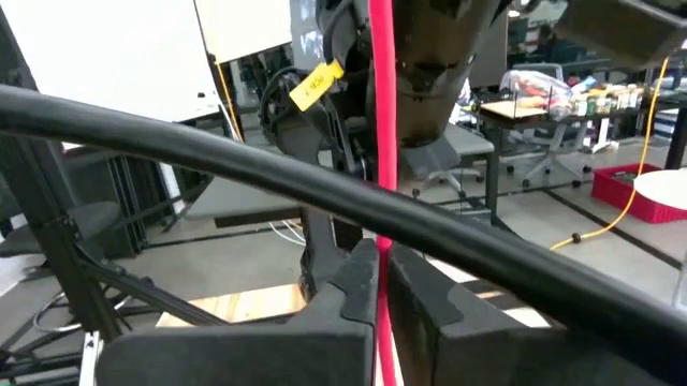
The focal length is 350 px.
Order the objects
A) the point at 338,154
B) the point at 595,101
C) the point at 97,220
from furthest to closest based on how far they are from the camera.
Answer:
the point at 595,101, the point at 97,220, the point at 338,154

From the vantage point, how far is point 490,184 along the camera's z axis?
2486 millimetres

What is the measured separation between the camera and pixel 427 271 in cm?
8.1

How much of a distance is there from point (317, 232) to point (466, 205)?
240.3 centimetres

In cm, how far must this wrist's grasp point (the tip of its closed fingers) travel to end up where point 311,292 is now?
47.8

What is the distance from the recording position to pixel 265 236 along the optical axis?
270.2 cm

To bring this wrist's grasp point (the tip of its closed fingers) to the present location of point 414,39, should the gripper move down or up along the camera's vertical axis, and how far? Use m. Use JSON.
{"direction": "up", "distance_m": 0.094}

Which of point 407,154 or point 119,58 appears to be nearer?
point 407,154

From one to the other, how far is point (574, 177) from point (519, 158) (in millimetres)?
565

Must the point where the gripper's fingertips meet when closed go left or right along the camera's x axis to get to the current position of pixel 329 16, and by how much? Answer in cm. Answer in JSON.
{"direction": "left", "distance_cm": 2.5}

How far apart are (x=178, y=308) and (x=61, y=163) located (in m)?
2.14

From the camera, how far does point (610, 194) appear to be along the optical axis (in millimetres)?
2539

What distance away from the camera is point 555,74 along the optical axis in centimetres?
250.9

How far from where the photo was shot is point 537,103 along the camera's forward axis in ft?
6.71

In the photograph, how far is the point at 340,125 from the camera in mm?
260

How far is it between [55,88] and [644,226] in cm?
375.6

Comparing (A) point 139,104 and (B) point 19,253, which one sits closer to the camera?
(B) point 19,253

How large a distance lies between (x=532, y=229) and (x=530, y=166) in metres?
1.11

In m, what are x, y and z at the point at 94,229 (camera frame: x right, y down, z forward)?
(-1.195, 0.171, 1.605)

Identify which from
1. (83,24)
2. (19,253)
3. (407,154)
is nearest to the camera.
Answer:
(407,154)

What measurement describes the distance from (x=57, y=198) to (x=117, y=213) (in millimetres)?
1537

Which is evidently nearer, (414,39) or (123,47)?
(414,39)

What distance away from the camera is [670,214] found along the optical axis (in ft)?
7.25

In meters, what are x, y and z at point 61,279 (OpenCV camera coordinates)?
(-0.419, 0.125, 0.497)

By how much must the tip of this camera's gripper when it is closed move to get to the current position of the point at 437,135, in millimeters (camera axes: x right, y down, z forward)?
(49, -58, 128)

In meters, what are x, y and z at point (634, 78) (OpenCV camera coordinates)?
(2.710, -1.094, 3.267)

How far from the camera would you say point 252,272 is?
7.388 feet
